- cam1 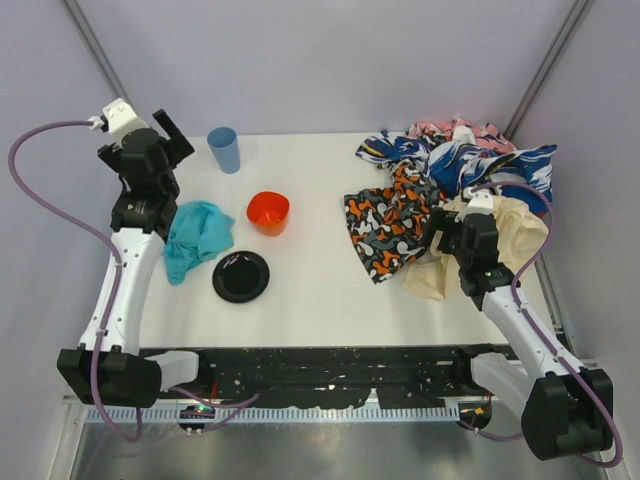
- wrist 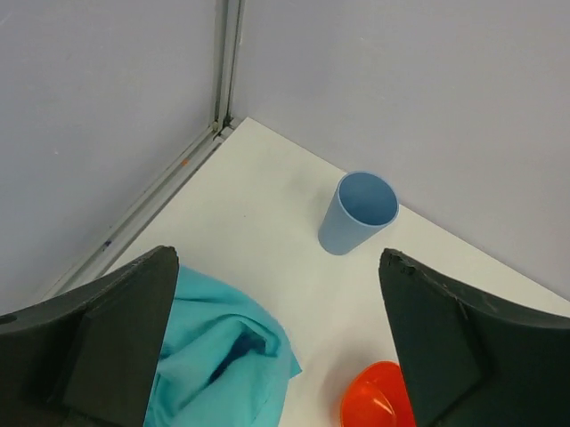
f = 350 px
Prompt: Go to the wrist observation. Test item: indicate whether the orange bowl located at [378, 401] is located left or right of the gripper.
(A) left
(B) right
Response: B

